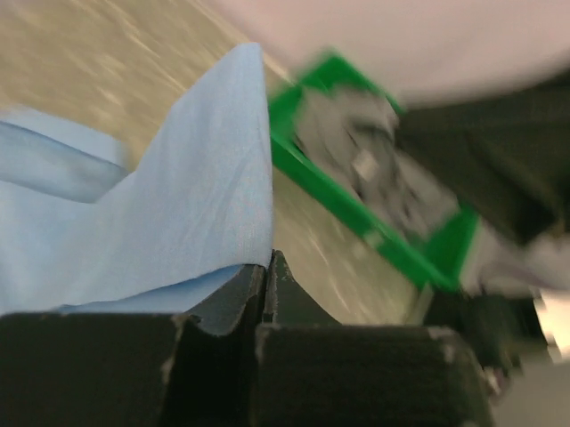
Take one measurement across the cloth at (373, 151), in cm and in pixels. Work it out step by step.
True size ≈ 31.3 cm
Edge pixels: (304, 92), (450, 216)
Apparent size = √((450 - 304)² + (216 - 92)²) = 192 px
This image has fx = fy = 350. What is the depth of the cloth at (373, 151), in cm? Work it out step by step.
Depth = focal length × true size / apparent size = 350 × 31.3 / 192 = 57.1 cm
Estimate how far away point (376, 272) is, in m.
0.502
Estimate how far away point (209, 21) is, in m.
0.606
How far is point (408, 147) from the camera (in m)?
0.159
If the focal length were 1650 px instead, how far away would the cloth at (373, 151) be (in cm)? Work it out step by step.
Depth = focal length × true size / apparent size = 1650 × 31.3 / 192 = 269.0 cm
